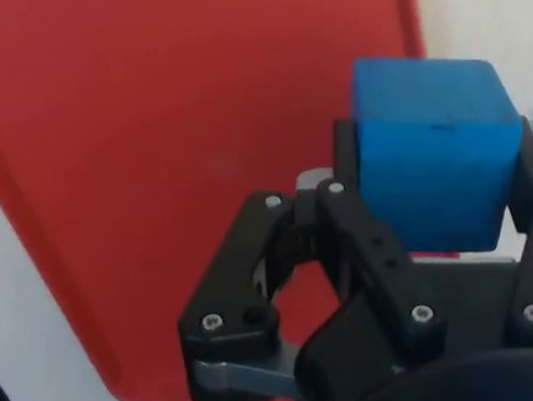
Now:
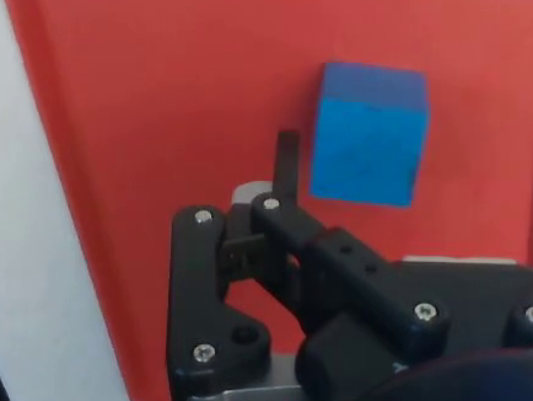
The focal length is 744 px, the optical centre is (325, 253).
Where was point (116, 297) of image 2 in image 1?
[72, 295]
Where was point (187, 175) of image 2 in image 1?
[110, 180]
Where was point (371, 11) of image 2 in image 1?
[238, 13]
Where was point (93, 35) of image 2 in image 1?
[0, 66]
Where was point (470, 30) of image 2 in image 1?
[333, 18]
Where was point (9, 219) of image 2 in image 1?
out of view
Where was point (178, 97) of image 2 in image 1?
[86, 112]
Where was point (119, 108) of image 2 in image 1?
[37, 128]
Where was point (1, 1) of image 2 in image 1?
out of view
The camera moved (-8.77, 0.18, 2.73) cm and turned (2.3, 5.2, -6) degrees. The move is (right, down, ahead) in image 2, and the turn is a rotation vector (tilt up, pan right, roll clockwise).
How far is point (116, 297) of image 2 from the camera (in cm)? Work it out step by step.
Match in image 1: (72, 295)
Lens distortion: small
Without the rotation = (72, 295) rotated by (-2.3, -5.2, 6) degrees = (-11, 296)
Disparity in x = -11 - 116 = -127 px
Pixels from centre = -11 - 325 = -336 px
Depth = (focal length * move right - pixels from centre * move ahead) / disparity = (744 * (-8.77) - (-336) * 2.73) / (-127) = (-6524.88 - (-917.28)) / (-127) = -5607.6 / (-127) = 44.2 cm
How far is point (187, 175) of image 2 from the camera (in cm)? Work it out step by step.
Match in image 1: (110, 180)
Lens distortion: small
Without the rotation = (110, 180) rotated by (-2.3, -5.2, 6) degrees = (43, 182)
Disparity in x = 43 - 187 = -144 px
Pixels from centre = 43 - 325 = -282 px
Depth = (focal length * move right - pixels from centre * move ahead) / disparity = (744 * (-8.77) - (-282) * 2.73) / (-144) = (-6524.88 - (-769.86)) / (-144) = -5755.02 / (-144) = 40.0 cm
